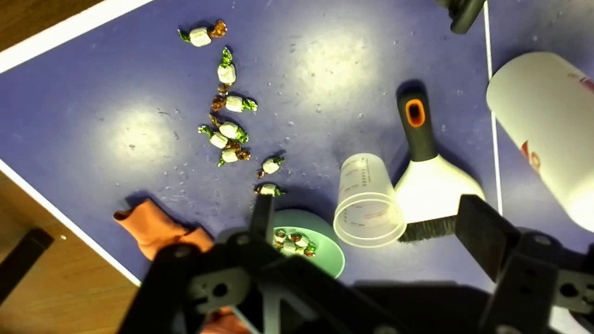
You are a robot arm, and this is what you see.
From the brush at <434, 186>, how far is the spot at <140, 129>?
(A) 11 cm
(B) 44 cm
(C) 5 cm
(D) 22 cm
B
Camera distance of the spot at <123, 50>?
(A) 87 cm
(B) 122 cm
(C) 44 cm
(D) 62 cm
C
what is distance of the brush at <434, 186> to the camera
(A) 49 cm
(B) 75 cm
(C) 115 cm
A
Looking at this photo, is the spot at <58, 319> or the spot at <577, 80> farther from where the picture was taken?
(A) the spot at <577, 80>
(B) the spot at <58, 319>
B
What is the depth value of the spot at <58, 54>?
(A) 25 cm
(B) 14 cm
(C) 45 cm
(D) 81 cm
C
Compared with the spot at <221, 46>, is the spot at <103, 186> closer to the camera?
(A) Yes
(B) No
B
